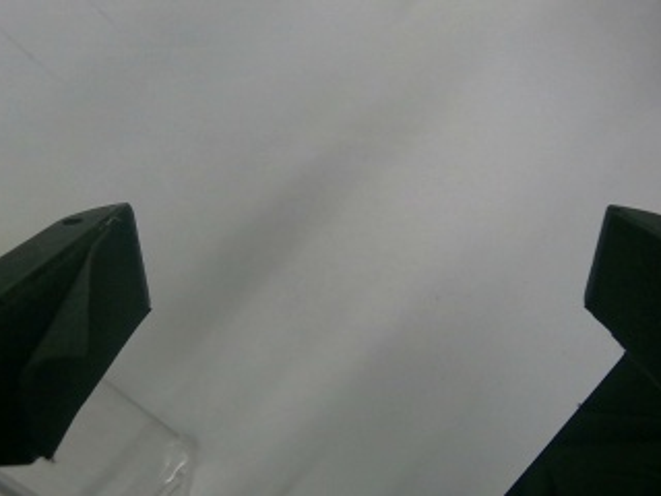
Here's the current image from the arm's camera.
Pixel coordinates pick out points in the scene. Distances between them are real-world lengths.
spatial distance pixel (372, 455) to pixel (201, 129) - 16cm
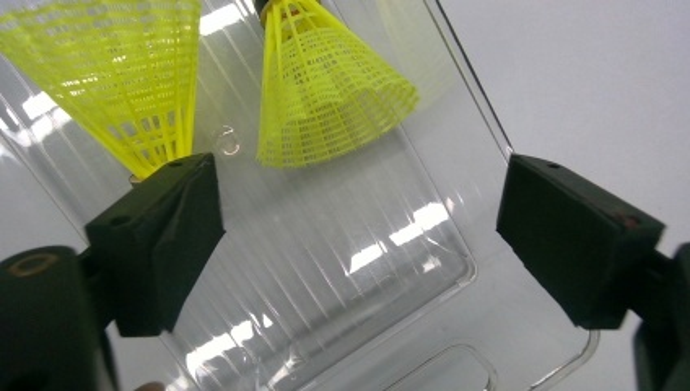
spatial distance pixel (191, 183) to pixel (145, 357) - 12cm
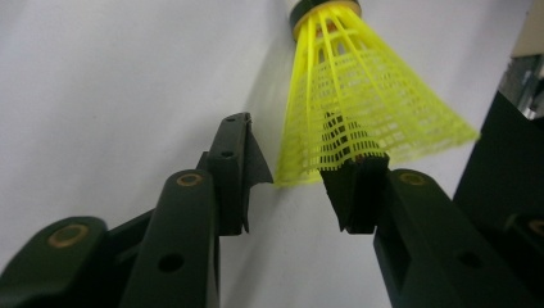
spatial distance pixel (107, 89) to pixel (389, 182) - 11cm
